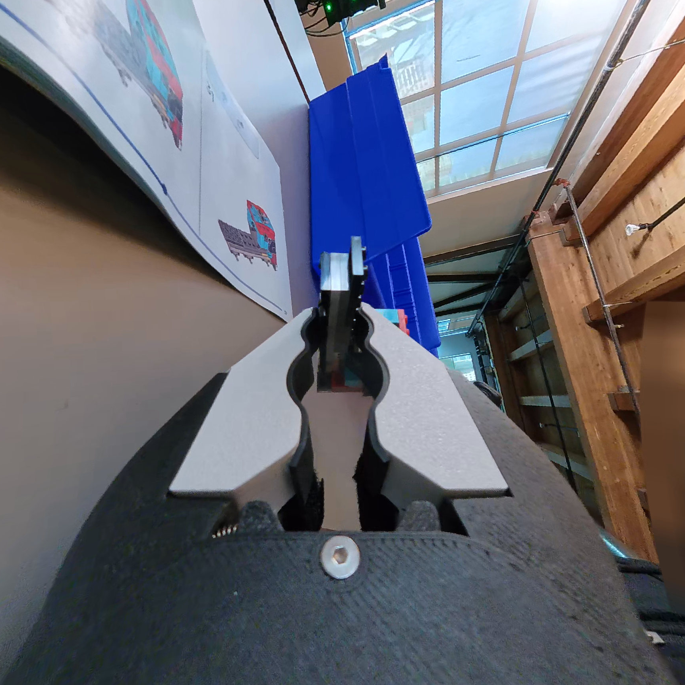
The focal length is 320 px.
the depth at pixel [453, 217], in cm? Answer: Roughly 479.5 centimeters from the viewpoint.
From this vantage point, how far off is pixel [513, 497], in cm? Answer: I'd say 6.3 centimeters.
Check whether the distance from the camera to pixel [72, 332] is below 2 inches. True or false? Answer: false
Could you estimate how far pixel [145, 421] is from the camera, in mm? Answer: Its depth is about 95 millimeters.
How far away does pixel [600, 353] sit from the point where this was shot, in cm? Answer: Estimated at 445.7 centimeters.
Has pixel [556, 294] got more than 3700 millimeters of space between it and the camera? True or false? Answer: true
